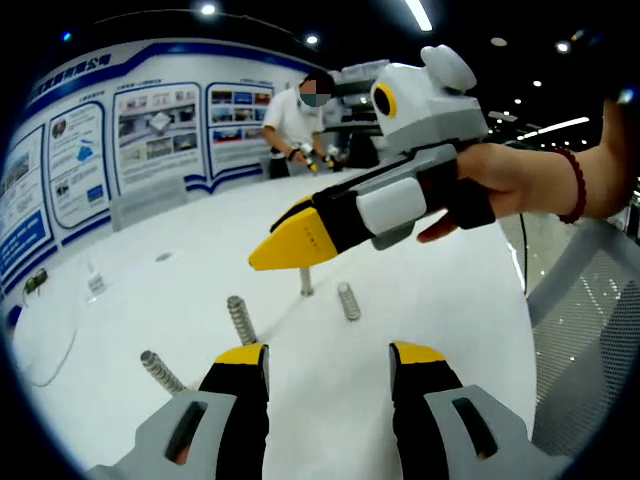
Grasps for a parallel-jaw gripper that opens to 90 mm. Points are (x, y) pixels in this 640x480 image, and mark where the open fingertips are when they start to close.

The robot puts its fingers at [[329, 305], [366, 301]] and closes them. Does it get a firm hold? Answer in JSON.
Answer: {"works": true}

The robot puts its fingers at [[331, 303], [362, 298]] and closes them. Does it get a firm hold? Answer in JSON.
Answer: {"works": true}

